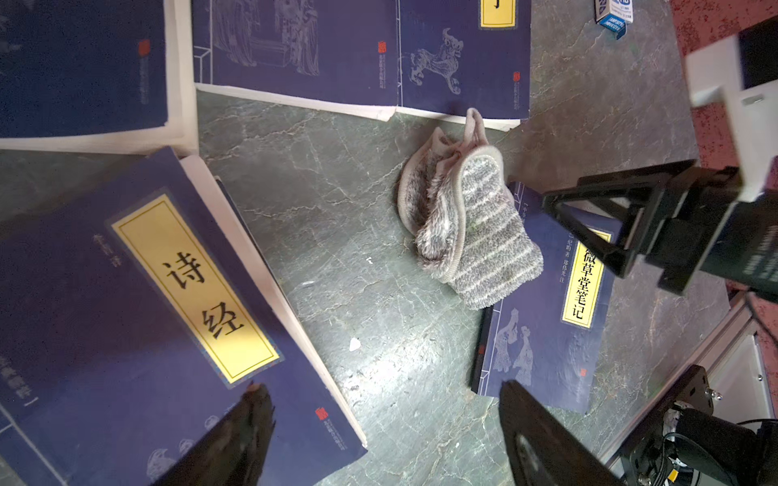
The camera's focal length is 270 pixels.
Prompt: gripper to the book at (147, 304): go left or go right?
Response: left

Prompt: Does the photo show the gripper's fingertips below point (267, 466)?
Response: no

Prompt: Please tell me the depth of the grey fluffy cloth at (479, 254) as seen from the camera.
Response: 20.1 cm

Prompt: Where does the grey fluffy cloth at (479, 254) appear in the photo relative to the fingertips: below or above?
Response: above

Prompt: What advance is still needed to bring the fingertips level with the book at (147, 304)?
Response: 4.1 cm

